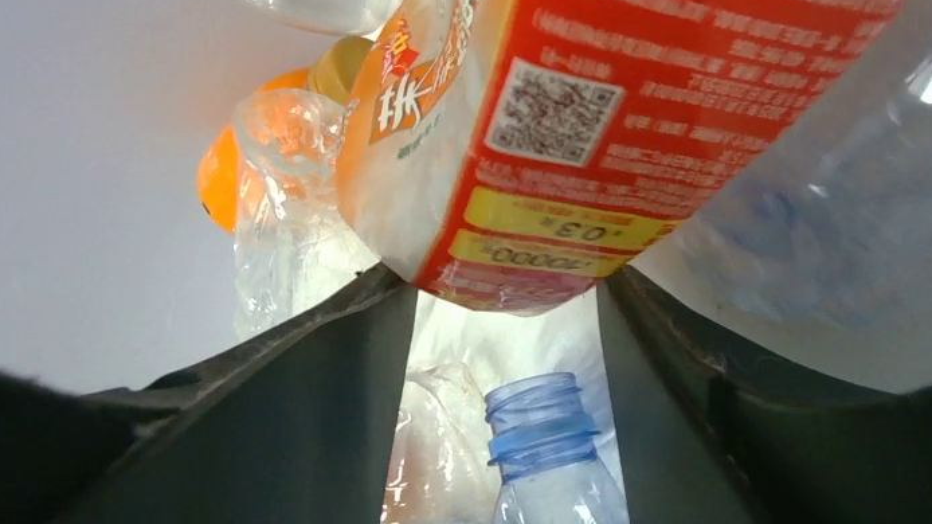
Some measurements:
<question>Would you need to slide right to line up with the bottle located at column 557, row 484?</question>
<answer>yes</answer>
